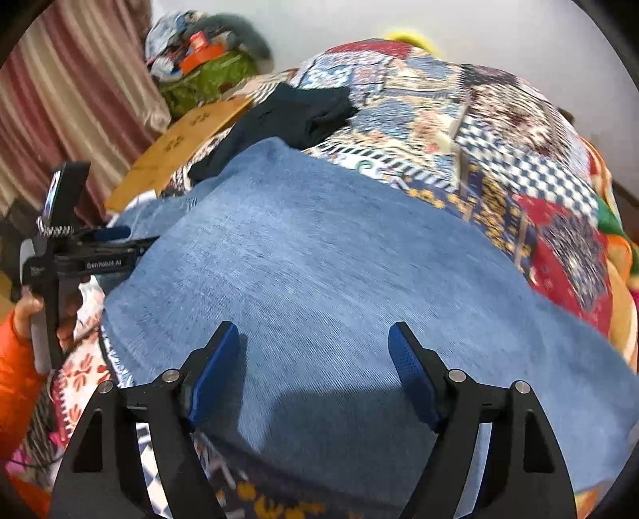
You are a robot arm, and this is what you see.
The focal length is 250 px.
Give me the depth of the bedspread at x=499, y=140.

249 mm.

Is the spot at x=251, y=261 at a shallower depth than the spot at x=465, y=178? (Y/N)

Y.

the depth at the spot at x=499, y=212?

187 mm.

Need depth of the spot at x=423, y=103 from the camera.

275 mm.

Next, the distance between the spot at x=423, y=103 and the bedspread at x=499, y=140.

127 mm.

i need the depth for the spot at x=446, y=274

135 mm.

Now find how far the spot at x=317, y=247 is from the spot at x=465, y=178.

183 mm.

